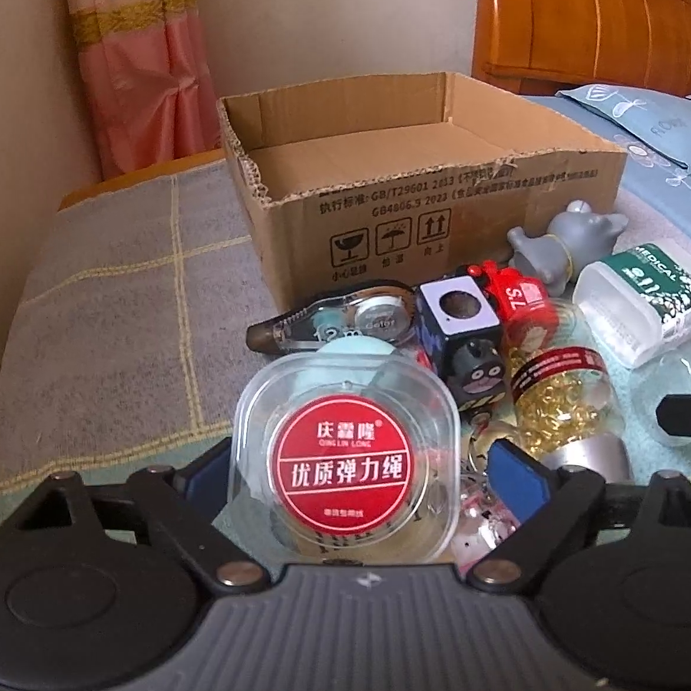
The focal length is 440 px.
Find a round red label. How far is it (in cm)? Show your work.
Location: (342, 456)
Opposite edges: (287, 422), (397, 509)
Size in pixels = sqrt((397 - 287)**2 + (509 - 422)**2) = 140 px
Actual size ~ 4.3 cm
Distance from the camera = focal length * actual size / size in pixels = 440 * 4.3 / 140 = 13.5 cm
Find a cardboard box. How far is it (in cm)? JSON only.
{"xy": [394, 177], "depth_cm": 19.3}
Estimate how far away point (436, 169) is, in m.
0.199
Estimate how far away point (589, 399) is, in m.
0.154
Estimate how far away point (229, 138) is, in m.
0.256
